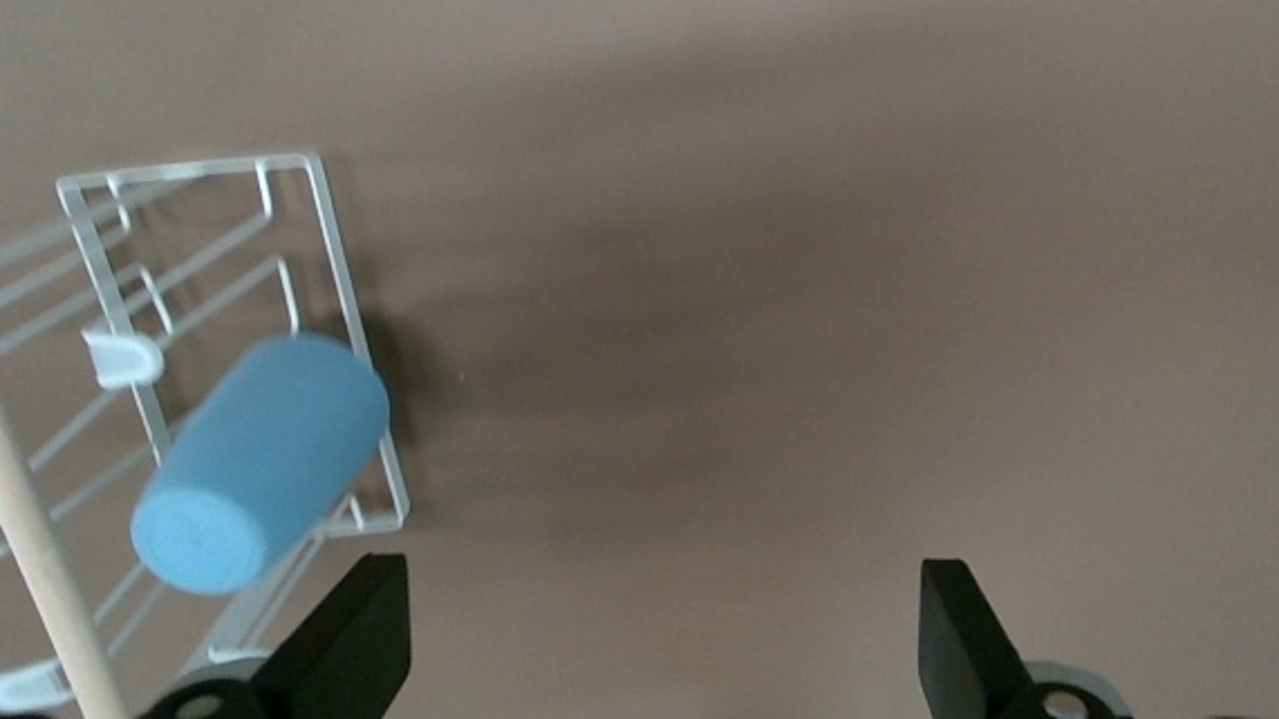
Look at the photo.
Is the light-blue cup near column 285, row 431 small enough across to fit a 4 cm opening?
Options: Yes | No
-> No
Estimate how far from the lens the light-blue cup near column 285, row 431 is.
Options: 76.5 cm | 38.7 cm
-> 38.7 cm
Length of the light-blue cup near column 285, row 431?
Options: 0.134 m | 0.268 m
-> 0.134 m
